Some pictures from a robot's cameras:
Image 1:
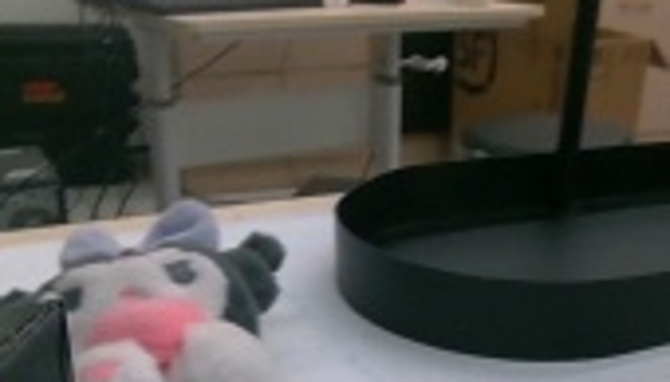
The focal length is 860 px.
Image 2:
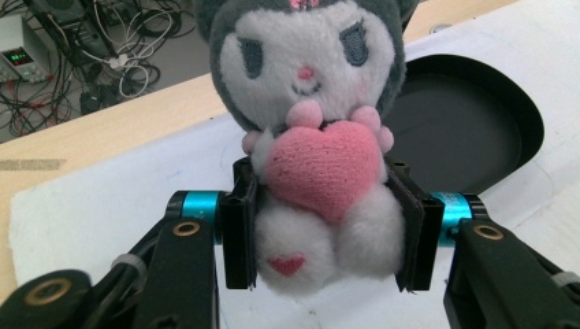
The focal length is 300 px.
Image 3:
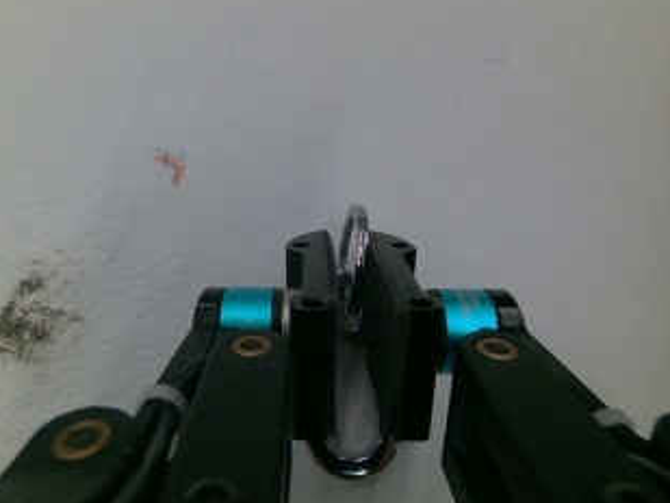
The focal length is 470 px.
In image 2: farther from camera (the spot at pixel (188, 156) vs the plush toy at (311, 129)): The spot at pixel (188, 156).
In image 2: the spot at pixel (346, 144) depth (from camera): 0.08 m.
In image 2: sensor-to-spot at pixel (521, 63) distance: 0.38 m.
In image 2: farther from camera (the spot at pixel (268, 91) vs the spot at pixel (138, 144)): The spot at pixel (138, 144).
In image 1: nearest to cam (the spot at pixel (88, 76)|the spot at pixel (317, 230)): The spot at pixel (317, 230).
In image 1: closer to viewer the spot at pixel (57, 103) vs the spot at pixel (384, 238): The spot at pixel (384, 238).
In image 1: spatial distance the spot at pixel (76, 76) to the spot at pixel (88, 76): 0.03 m.
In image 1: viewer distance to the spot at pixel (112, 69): 2.64 m.
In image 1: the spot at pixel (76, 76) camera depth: 2.62 m.
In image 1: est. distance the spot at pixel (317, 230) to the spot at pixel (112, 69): 2.34 m.
